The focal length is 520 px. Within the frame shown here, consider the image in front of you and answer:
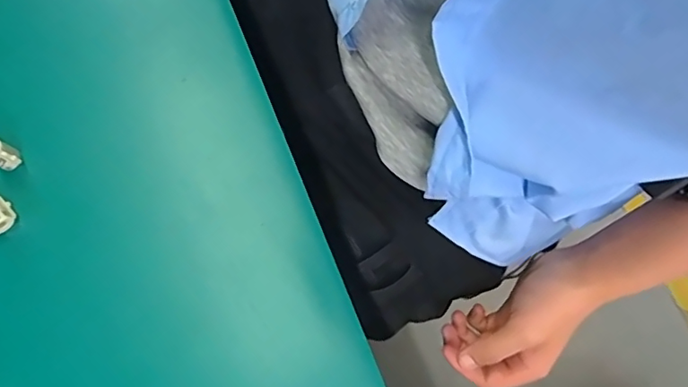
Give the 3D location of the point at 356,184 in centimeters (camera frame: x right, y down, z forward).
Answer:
(1.0, -0.9, 45.6)

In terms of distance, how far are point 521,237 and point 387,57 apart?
0.180 meters

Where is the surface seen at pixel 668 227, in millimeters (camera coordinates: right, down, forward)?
(235, 24, 399)

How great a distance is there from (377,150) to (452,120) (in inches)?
3.19

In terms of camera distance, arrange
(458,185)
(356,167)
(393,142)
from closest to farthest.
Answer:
(458,185) < (393,142) < (356,167)

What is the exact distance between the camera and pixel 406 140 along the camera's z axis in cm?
40.0

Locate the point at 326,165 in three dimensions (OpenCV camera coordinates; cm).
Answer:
(-1.7, -2.6, 46.0)

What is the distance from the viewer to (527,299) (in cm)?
41.8

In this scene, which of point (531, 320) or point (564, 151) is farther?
point (531, 320)

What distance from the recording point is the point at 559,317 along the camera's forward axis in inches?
16.13

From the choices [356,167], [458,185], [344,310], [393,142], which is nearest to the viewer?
[344,310]

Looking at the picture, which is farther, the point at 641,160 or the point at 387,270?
the point at 387,270

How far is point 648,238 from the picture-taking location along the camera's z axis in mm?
403

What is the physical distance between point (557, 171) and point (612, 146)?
0.112 ft

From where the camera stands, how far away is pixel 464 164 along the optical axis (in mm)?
348

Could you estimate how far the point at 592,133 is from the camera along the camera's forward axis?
12.33 inches

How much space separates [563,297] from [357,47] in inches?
9.64

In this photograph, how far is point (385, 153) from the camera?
0.408 metres

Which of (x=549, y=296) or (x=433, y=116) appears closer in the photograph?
(x=433, y=116)

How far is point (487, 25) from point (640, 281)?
0.784 feet

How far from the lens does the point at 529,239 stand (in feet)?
1.440

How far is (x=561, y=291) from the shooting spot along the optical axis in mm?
412
